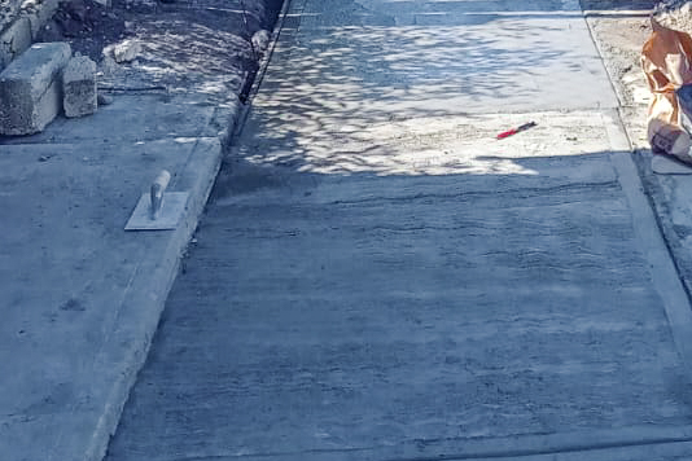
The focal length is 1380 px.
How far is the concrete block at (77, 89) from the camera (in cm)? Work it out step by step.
Endpoints: (79, 52), (78, 118)
Real size ≈ 26.3 cm
Size in the image = √((79 − 78)² + (118 − 52)²) = 66 px
Depth = focal length × real size ÷ size in the image = 1380 × 26.3 ÷ 66 = 549.9 cm
